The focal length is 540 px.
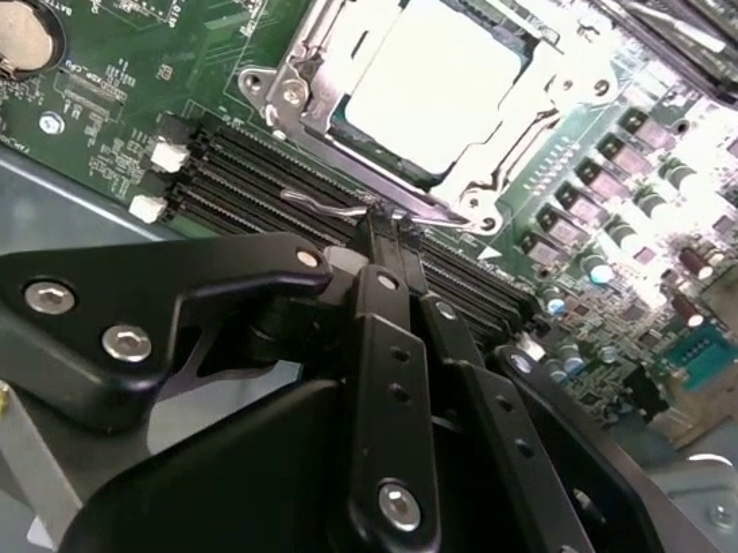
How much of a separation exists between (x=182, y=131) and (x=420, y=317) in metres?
0.092

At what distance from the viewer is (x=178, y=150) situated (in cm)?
16.2

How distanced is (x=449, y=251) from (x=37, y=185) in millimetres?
146

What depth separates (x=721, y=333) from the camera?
0.216 m

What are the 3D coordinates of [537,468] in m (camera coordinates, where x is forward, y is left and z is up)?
(0.081, -0.025, -0.029)

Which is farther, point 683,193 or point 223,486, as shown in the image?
point 683,193

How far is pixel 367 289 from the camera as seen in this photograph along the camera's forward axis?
4.41 inches

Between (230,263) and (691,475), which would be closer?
(230,263)

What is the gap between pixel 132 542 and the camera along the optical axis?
51 mm

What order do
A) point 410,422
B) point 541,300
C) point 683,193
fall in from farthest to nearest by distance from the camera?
point 541,300
point 683,193
point 410,422

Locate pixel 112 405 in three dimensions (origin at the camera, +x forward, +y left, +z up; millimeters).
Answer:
(66, 33, -16)

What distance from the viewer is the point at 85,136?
0.574ft

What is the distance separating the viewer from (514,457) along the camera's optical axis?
80 millimetres

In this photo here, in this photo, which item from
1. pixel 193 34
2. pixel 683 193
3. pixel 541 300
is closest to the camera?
pixel 193 34

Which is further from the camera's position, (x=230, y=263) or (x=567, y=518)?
(x=230, y=263)

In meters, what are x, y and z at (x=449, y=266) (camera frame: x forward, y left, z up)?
(0.202, -0.030, 0.004)

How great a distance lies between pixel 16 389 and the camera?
68mm

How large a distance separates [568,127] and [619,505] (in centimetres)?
12.4

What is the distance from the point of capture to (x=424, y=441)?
0.075m

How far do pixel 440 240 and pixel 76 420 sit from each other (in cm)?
15.0

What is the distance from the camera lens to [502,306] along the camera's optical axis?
0.694 feet

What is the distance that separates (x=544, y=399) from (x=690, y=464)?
0.444 feet

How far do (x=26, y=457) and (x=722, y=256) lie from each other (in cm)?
22.1
